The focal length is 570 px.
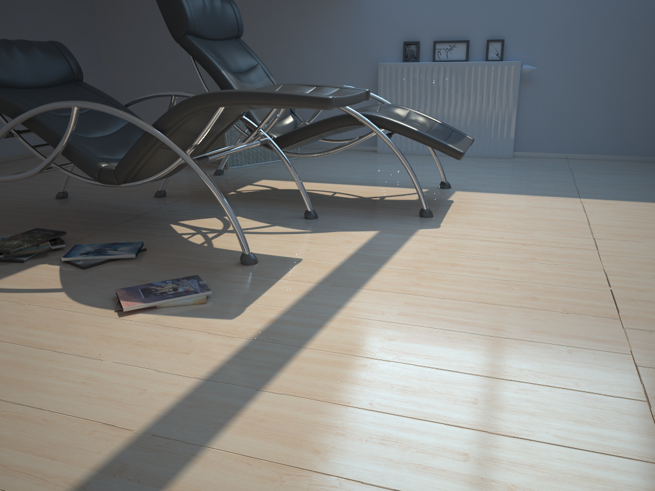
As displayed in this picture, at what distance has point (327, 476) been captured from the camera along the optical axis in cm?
118

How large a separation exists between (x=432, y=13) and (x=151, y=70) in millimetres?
2925

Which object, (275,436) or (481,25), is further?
(481,25)

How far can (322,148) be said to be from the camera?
18.2ft

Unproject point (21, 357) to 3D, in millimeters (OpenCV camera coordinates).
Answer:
(-905, 332, 1677)

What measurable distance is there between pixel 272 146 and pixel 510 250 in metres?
1.35

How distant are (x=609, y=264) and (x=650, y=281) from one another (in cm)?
20

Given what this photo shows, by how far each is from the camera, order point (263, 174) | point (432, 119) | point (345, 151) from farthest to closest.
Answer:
point (345, 151)
point (263, 174)
point (432, 119)

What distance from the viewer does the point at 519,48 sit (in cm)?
472

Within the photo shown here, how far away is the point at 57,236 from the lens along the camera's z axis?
105 inches

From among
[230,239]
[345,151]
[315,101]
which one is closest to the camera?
[315,101]

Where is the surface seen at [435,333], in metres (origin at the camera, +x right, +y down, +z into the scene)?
(0.34, 0.28, 1.79)

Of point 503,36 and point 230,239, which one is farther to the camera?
point 503,36

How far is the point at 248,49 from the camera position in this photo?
3.88 m

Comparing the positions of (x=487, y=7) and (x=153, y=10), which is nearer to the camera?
(x=487, y=7)

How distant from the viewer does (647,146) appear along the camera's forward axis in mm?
4627

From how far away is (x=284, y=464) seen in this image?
4.00ft

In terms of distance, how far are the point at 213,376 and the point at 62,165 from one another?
2.03 m

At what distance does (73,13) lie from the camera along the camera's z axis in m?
5.61

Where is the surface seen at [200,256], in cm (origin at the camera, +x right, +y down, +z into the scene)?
(-57, 5, 253)

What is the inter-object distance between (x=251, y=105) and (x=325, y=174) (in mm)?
2053

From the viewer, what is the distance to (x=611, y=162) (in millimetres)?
4668

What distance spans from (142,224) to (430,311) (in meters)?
1.77
